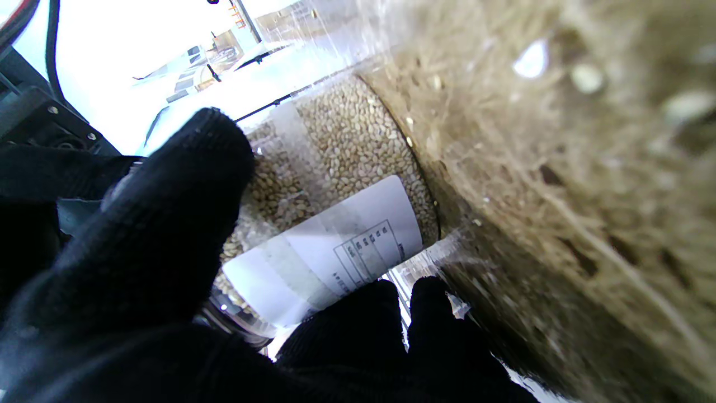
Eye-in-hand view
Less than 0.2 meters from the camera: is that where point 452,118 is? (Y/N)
Y
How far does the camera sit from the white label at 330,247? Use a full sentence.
Measured from the camera, the white label at 330,247 is 0.095 meters away.
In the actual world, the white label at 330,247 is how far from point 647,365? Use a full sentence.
The vector from the white label at 330,247 to point 647,365 has a length of 0.074 meters.
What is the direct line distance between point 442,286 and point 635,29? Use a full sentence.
Measured point to point, point 442,286 and point 635,29 are 0.129 meters apart.
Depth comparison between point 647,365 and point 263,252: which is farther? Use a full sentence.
Given point 647,365 and point 263,252, the farther one from the lens is point 263,252.
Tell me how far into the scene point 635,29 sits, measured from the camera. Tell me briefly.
The z-distance from the camera to point 635,29 is 0.027 meters.
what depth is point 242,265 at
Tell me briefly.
Looking through the camera, point 242,265 is about 0.092 meters away.
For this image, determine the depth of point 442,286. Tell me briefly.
The camera's distance to point 442,286 comes out to 0.144 meters.
